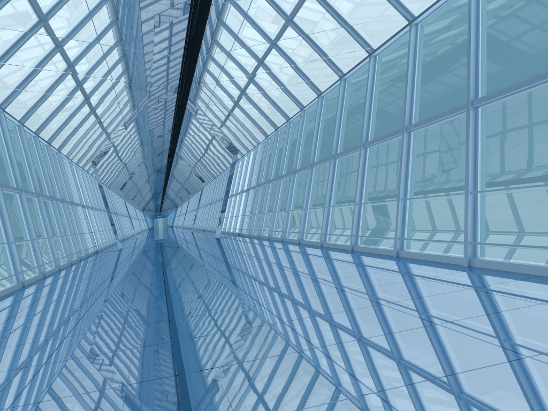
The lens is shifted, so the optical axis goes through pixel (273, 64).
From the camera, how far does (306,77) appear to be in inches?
462

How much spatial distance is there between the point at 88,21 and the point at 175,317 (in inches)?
158

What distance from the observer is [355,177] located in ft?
105

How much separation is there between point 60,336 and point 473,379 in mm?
4026

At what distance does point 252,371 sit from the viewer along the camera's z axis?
9.76 feet

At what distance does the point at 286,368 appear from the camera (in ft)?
9.66

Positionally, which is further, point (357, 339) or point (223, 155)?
point (223, 155)

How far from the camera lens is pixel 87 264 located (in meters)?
14.4

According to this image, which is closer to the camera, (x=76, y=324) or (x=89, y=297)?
(x=76, y=324)

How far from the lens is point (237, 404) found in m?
2.47

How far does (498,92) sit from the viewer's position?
6423mm

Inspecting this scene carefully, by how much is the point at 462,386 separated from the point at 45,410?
2.39 m

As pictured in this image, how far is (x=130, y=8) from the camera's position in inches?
235

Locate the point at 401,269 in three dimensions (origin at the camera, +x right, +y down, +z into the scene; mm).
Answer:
(1825, 2934, 6480)

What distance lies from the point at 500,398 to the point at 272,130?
18.1m

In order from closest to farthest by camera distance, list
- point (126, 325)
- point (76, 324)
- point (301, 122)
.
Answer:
point (126, 325), point (76, 324), point (301, 122)

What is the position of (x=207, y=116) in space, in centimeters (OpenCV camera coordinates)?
(-186, 147, 1276)

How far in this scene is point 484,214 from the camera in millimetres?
39713

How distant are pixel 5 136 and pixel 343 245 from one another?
952 cm

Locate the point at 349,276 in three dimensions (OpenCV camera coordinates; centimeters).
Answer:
(106, 299, 638)

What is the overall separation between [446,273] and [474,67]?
3.15 m

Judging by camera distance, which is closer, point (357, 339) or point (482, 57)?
point (357, 339)

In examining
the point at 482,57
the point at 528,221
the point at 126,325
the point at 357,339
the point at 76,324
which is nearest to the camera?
the point at 357,339
